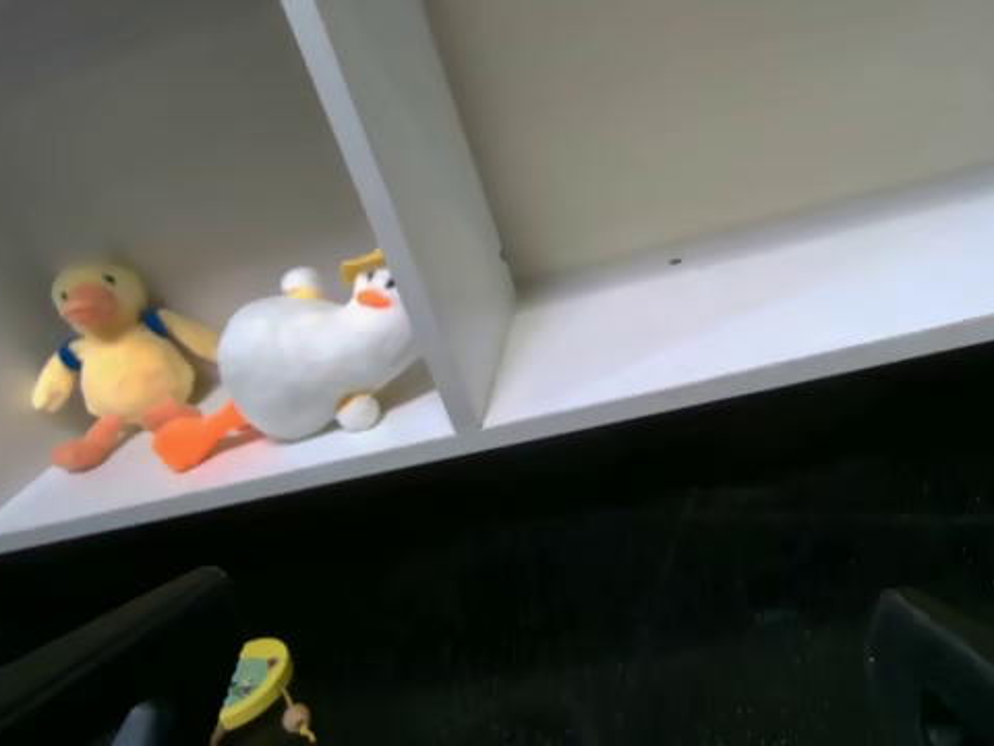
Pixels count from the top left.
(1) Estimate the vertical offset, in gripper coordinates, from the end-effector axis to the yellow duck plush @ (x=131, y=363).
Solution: Down 5 in.
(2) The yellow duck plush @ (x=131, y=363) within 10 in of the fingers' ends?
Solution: Nope.
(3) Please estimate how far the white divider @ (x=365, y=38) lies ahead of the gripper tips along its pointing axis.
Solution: 10 in.
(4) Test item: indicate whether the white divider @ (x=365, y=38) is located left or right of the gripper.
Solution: Left.
